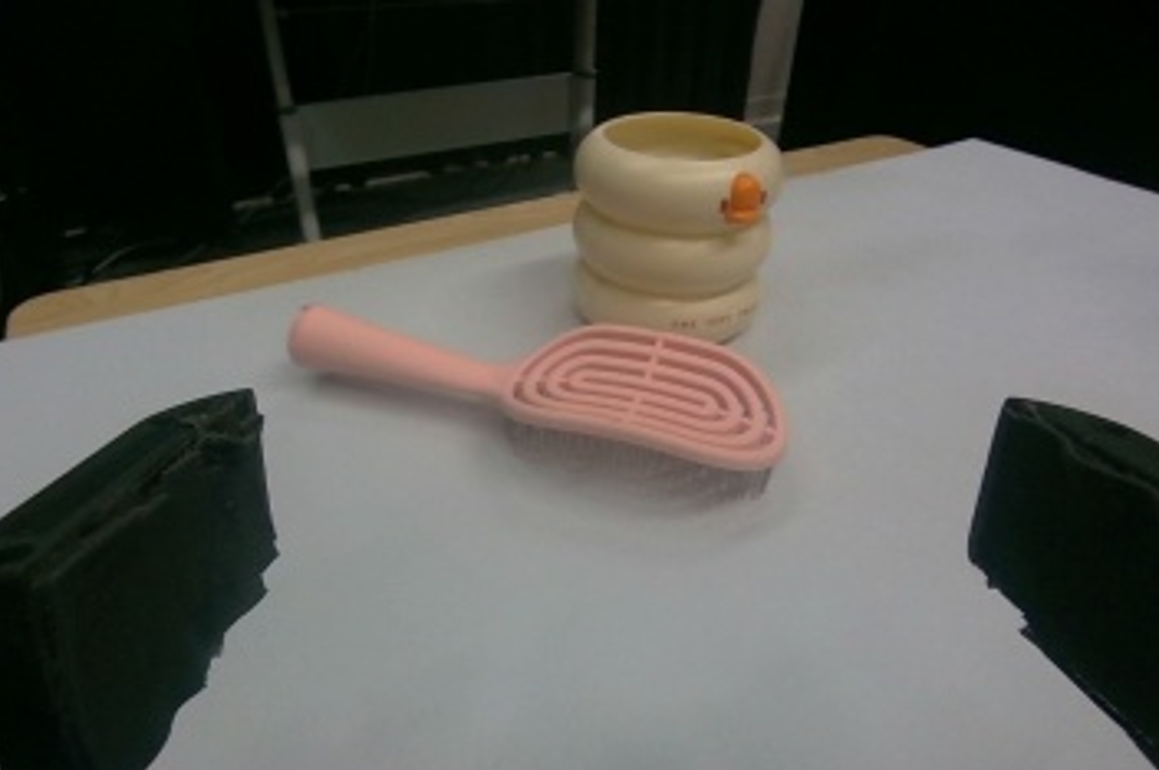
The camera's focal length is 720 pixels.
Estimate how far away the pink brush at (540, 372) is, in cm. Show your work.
True size ≈ 21.9 cm
Endpoints: (303, 310), (784, 436)
Size in pixels = sqrt((784 - 303)^2 + (436 - 310)^2) = 497 px
Distance from the camera = focal length * true size / size in pixels = 720 * 21.9 / 497 = 31.7 cm
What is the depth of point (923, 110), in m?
1.07
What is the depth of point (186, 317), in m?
0.40
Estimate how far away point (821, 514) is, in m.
0.28
